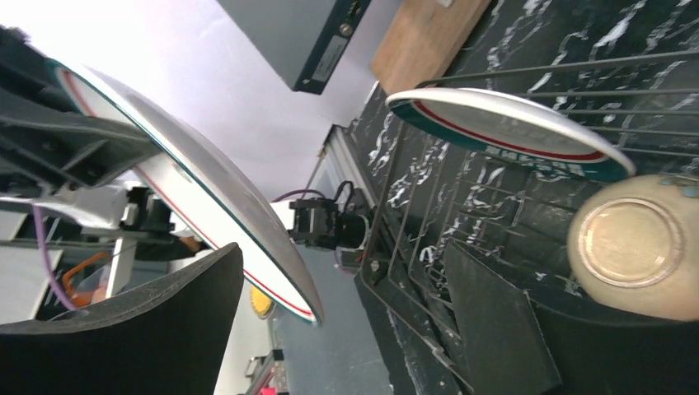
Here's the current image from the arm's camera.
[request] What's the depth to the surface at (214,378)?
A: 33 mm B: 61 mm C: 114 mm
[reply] C
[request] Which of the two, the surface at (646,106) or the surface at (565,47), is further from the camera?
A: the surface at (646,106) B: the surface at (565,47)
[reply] B
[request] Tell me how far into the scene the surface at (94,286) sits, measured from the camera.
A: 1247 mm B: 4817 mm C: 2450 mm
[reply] C
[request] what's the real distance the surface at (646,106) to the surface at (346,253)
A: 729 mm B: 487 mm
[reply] B
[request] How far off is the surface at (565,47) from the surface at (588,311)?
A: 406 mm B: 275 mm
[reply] A
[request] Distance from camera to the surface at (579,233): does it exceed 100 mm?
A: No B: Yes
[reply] B
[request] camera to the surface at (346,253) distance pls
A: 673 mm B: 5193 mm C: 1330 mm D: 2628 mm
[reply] A
